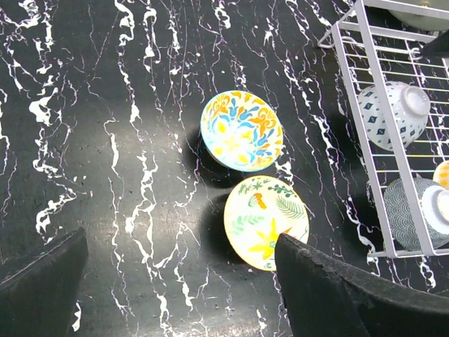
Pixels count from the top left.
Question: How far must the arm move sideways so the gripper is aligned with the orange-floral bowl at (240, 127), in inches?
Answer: Right by 3.4in.

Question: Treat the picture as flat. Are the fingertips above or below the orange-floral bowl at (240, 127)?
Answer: Below.

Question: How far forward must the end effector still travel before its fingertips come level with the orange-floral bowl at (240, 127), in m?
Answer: 0.310m.

